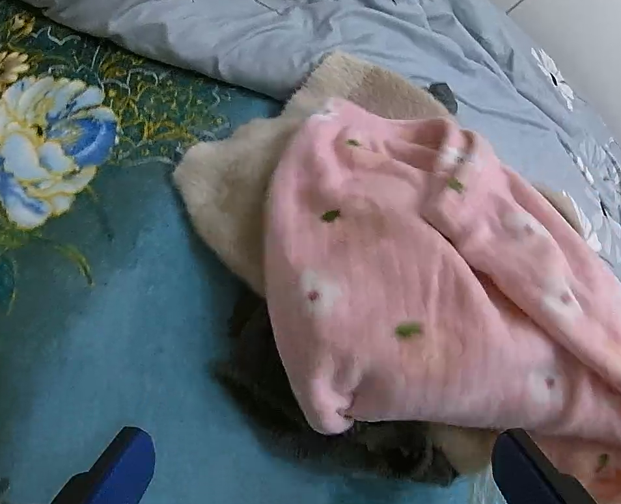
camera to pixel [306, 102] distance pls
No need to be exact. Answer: 44 cm.
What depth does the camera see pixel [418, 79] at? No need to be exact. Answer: 51 cm.
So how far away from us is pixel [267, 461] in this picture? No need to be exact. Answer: 33 cm.
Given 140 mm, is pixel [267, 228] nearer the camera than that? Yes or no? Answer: No.
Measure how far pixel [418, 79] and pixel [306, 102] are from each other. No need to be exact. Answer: 18 cm.
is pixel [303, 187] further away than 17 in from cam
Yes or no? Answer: No.
